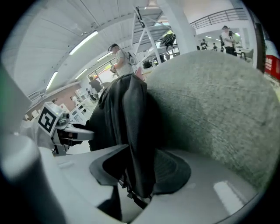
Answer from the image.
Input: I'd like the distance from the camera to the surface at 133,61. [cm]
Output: Roughly 141.8 cm.
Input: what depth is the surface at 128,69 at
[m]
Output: 1.442 m from the camera.
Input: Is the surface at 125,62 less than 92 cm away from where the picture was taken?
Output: nope
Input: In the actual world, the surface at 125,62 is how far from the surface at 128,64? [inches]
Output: Around 4.0 in.
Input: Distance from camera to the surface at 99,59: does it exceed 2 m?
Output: yep
